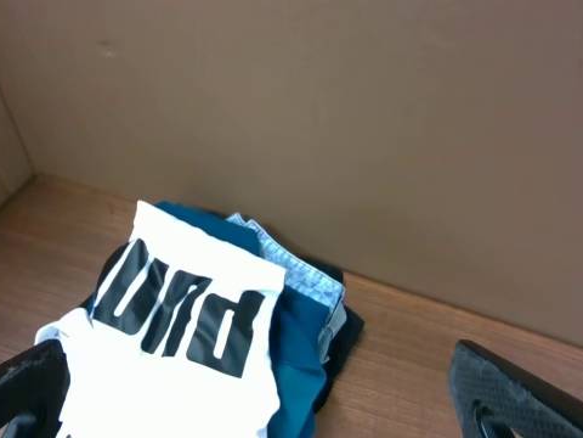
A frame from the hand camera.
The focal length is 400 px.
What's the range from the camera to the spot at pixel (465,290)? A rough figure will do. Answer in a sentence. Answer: The spot at pixel (465,290) appears at a camera distance of 52 centimetres.
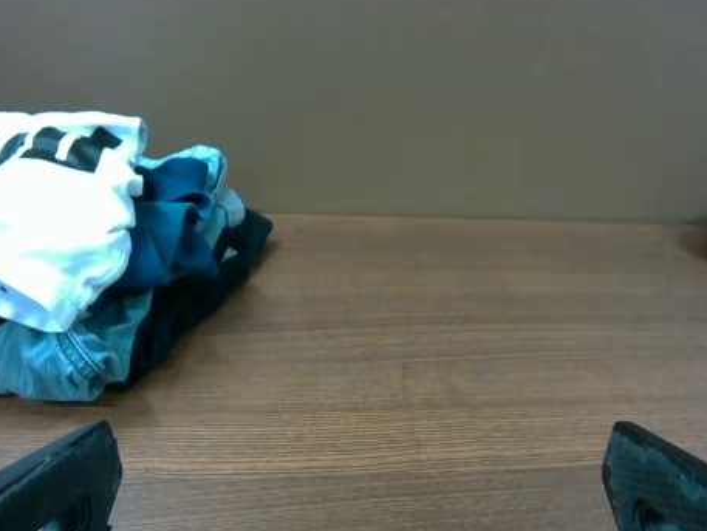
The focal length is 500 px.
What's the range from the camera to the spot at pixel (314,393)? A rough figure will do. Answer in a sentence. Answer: The spot at pixel (314,393) appears at a camera distance of 35 centimetres.
